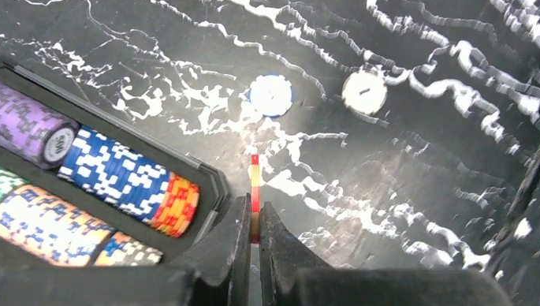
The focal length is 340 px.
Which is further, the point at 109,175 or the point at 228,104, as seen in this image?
the point at 228,104

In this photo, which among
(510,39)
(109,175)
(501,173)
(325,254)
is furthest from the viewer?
(510,39)

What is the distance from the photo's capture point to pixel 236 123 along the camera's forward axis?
0.982 ft

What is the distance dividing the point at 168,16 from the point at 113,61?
6.5 centimetres

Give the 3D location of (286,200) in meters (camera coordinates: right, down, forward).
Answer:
(0.014, 0.041, 0.289)

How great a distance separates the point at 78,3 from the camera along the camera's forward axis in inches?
12.33

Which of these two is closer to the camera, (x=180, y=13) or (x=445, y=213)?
(x=445, y=213)

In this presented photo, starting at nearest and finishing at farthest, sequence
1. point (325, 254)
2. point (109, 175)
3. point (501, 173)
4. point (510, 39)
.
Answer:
point (109, 175), point (325, 254), point (501, 173), point (510, 39)

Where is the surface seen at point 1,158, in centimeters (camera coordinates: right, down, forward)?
(-18.8, 0.4, 23.1)

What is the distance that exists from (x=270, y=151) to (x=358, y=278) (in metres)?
0.263

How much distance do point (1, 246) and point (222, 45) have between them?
23.1cm

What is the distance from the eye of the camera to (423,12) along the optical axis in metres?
0.330

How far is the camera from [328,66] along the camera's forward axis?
0.314 meters

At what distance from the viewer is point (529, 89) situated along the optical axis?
12.63 inches

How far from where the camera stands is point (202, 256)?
8.3cm

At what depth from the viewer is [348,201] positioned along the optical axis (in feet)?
0.956

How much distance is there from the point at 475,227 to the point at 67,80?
380mm

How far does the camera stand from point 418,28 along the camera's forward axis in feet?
1.070

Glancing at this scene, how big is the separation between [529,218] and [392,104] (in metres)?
0.155

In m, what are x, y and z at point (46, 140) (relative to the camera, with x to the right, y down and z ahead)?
(-0.149, -0.008, 0.222)

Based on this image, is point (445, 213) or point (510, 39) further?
point (510, 39)

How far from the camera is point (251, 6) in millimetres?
321

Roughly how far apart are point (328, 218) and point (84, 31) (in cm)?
27.6
